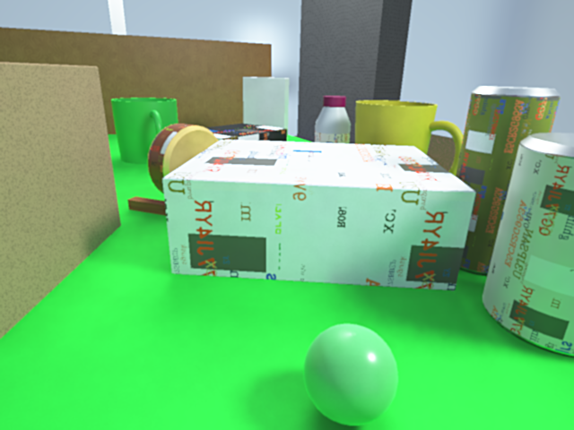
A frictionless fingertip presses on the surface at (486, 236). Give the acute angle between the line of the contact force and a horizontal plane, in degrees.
0
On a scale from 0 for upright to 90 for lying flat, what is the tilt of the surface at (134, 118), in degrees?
1
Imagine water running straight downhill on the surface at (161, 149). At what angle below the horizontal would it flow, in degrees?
60
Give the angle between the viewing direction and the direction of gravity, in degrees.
69
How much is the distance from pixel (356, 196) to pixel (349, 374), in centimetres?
12.5
